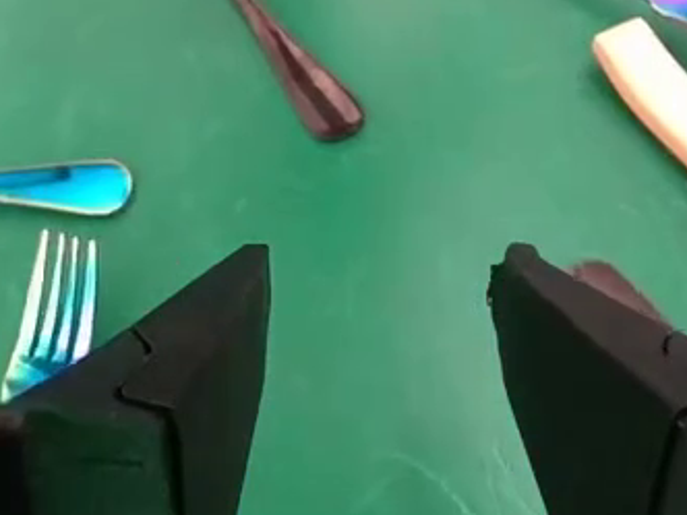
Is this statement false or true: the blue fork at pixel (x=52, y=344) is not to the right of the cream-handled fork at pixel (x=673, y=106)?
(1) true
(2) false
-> (1) true
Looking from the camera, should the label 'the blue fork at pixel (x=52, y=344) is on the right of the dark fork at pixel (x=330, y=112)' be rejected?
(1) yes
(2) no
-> (1) yes
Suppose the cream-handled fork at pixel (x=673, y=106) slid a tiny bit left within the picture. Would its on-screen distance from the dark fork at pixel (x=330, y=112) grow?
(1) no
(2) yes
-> (1) no
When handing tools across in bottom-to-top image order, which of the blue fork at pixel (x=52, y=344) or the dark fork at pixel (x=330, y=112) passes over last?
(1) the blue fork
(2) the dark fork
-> (2) the dark fork
